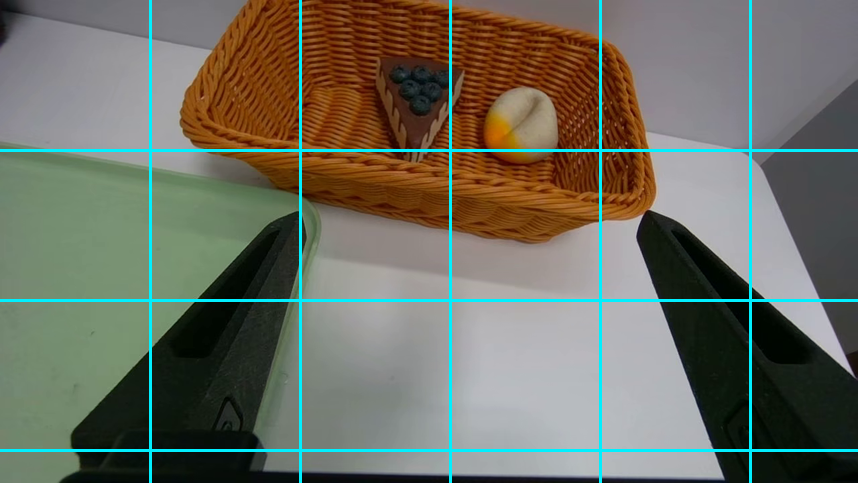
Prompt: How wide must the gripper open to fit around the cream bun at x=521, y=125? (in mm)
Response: 60

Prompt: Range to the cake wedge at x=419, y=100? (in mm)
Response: 327

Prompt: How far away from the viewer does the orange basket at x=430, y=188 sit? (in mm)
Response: 254

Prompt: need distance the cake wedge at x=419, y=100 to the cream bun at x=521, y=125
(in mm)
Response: 87

